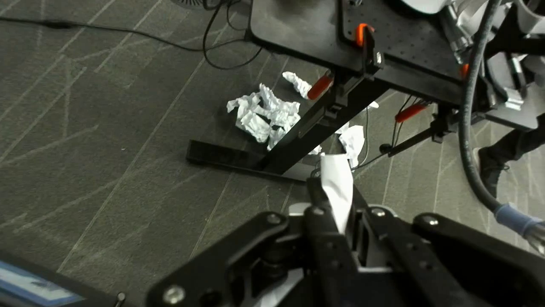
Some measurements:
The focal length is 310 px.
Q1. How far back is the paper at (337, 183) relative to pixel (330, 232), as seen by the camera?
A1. 4.6 cm

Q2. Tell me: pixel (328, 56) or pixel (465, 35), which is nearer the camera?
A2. Pixel (328, 56)

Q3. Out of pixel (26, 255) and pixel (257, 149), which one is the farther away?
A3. Pixel (257, 149)

